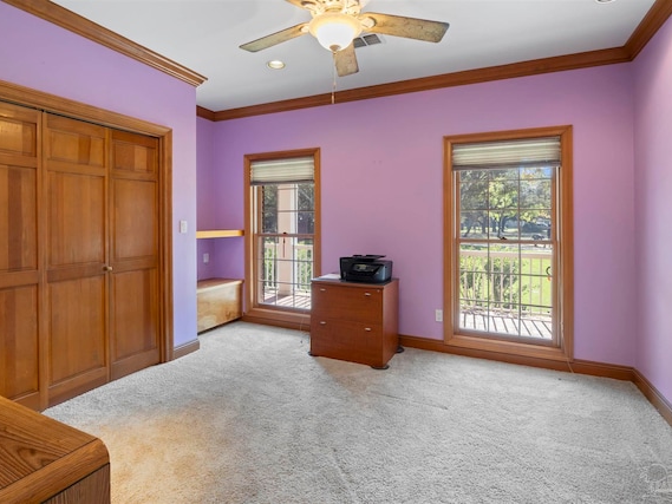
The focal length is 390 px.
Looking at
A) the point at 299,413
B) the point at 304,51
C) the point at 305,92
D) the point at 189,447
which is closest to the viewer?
the point at 189,447

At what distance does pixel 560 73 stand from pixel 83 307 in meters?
4.21

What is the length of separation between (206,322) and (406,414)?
8.59 ft

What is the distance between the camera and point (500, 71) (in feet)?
11.4

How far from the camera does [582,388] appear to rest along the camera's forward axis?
2989mm

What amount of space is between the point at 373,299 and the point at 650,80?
2543mm

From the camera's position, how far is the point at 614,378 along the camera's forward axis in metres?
3.19

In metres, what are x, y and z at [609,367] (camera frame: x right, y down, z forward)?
(2.23, 0.94, 3.21)

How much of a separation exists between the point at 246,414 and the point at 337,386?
0.76m

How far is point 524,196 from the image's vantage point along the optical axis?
357 centimetres

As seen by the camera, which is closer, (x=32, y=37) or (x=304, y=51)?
(x=32, y=37)

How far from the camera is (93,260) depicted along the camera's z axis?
2.86m

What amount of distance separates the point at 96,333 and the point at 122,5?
90.1 inches

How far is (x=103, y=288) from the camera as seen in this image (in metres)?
2.94

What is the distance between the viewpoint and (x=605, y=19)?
2682 mm

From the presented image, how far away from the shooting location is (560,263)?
3430mm

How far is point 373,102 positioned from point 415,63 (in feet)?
2.21

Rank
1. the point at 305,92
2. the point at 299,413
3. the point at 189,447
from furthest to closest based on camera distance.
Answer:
the point at 305,92 > the point at 299,413 > the point at 189,447

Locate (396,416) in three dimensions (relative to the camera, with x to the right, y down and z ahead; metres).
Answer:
(0.39, 1.06, 2.52)

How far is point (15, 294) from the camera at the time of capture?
2.39m

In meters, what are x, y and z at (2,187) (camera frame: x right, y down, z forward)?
(-2.00, -0.39, 2.30)

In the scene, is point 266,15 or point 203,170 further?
point 203,170

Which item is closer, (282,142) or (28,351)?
(28,351)
